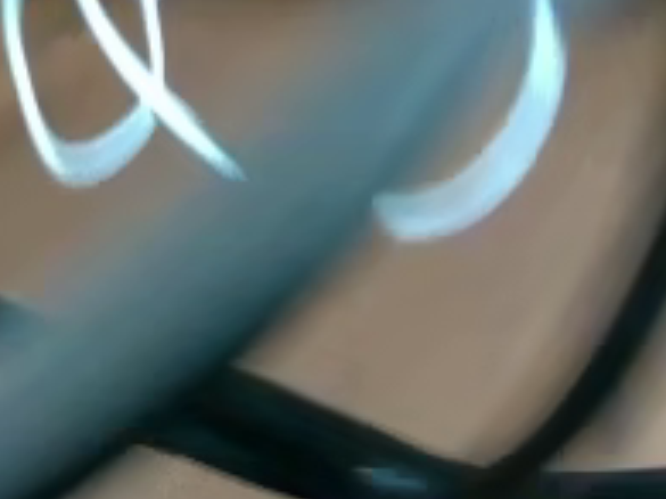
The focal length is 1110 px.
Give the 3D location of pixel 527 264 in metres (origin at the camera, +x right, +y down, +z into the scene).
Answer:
(0.059, 0.004, 0.361)

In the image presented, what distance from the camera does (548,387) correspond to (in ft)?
1.134

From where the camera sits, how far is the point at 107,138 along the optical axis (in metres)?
0.316

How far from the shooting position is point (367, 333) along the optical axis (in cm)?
32.7

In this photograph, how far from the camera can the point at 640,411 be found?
356mm

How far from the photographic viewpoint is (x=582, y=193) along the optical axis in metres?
0.382

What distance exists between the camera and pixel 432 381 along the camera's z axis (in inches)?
12.97

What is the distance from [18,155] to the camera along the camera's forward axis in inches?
11.89

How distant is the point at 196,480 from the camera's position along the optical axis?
28.8 centimetres

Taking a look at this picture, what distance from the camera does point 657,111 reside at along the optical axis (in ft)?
1.353
